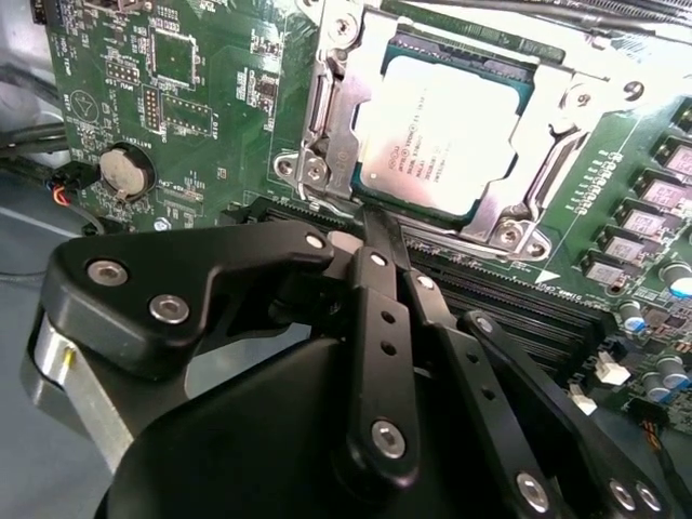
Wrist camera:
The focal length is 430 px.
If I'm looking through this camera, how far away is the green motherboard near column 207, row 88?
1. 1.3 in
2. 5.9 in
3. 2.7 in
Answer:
2.
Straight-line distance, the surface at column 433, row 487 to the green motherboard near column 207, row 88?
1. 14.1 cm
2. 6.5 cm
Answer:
1.
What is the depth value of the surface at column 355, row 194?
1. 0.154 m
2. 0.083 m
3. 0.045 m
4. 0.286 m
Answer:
1.
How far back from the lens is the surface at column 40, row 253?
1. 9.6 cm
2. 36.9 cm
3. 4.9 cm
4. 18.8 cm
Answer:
4.
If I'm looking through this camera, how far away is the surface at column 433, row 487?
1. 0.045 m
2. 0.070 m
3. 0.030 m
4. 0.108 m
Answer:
2.
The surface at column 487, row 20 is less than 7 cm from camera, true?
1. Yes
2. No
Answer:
2.
